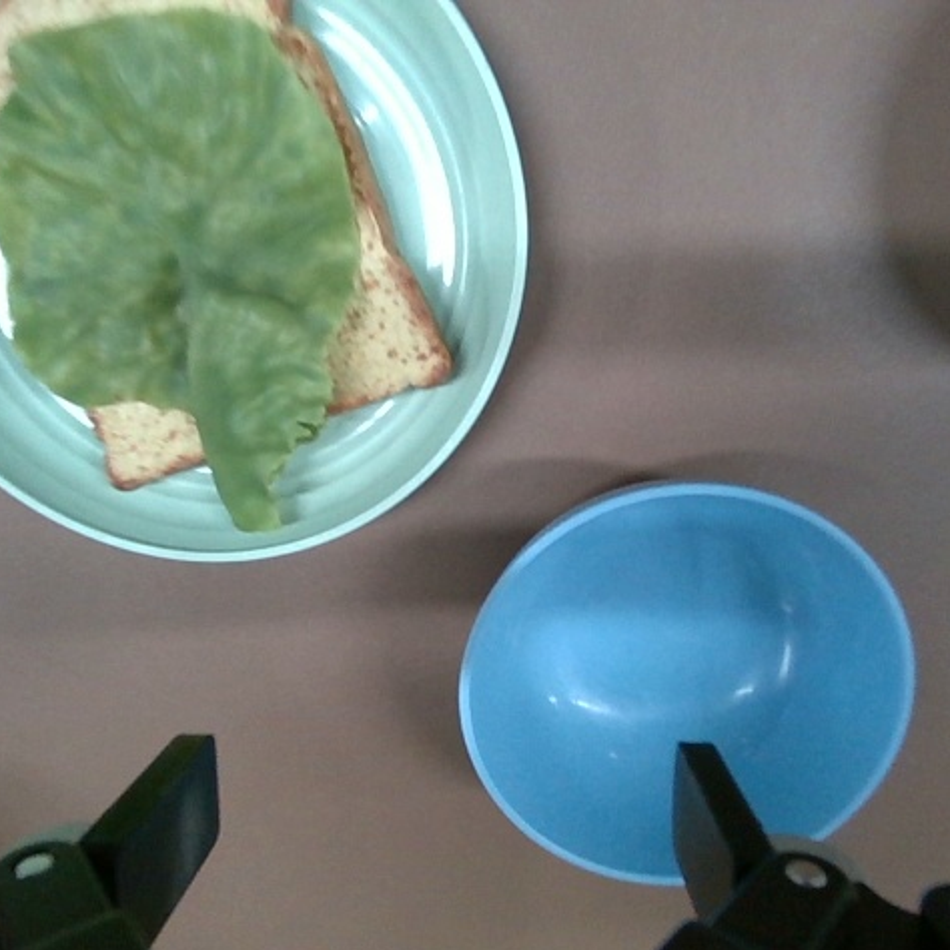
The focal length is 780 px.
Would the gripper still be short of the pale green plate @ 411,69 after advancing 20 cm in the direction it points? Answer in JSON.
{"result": false}
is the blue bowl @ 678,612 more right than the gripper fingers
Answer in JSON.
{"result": true}
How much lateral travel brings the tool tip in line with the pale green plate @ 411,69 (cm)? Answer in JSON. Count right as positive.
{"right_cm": -1.4}
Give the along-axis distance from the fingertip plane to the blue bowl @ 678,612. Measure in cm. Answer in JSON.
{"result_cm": 11.5}
